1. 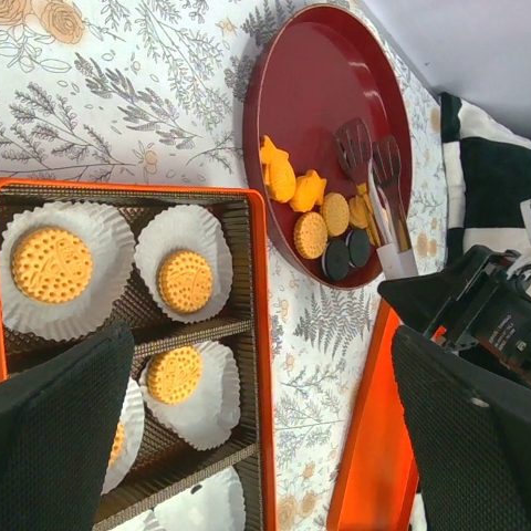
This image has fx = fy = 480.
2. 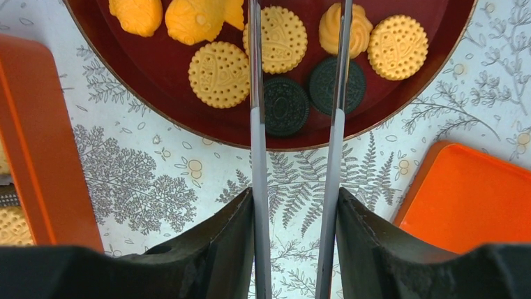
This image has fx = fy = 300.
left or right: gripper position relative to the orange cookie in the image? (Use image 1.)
right

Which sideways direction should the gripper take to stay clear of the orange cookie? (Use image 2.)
left

